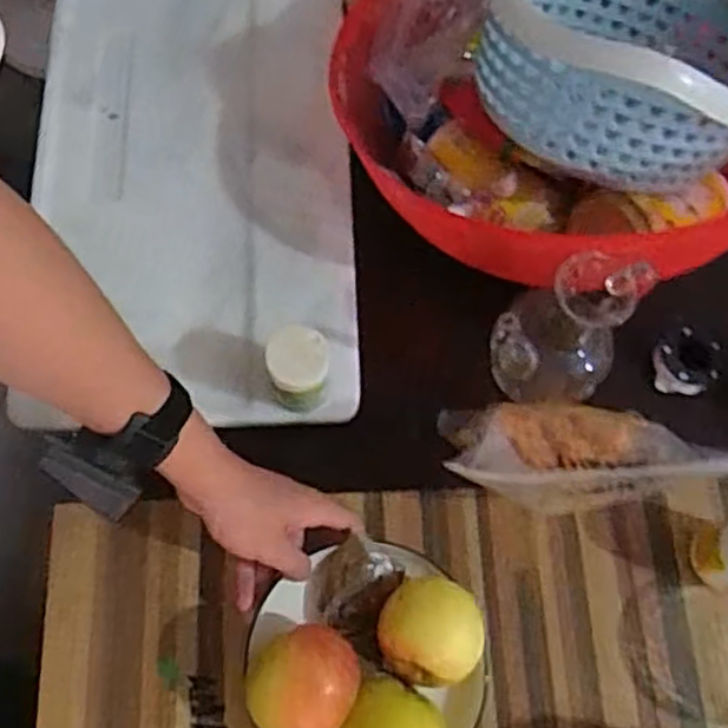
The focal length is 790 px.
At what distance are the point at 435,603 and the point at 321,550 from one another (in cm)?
9.4

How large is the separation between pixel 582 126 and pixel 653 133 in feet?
0.157

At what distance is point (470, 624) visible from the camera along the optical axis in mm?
541

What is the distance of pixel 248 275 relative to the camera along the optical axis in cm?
70.8

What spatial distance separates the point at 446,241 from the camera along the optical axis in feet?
2.153

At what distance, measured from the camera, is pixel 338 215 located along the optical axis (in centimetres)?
72.9

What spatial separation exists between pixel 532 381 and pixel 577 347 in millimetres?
46

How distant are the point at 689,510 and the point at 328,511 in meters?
0.305

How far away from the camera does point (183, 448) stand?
50.1 centimetres

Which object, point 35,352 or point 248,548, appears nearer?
point 35,352

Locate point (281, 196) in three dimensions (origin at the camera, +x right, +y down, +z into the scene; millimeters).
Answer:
(-79, -159, 737)

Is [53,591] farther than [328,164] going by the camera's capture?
No

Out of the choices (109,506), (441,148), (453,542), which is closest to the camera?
(109,506)

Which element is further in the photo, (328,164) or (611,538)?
(328,164)

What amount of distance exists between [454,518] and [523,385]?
0.122m

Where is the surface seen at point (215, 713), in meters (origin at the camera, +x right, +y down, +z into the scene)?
(-0.112, 0.261, 0.591)

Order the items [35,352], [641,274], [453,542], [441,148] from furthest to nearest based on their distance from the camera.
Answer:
[441,148] → [453,542] → [641,274] → [35,352]

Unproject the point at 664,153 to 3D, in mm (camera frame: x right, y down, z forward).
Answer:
(215, -151, 568)

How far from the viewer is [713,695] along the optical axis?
24.18 inches

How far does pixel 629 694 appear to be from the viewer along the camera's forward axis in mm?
619

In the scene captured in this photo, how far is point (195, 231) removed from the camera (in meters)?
0.719

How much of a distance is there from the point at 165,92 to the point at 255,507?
1.484 ft

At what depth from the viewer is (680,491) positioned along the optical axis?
2.182 ft
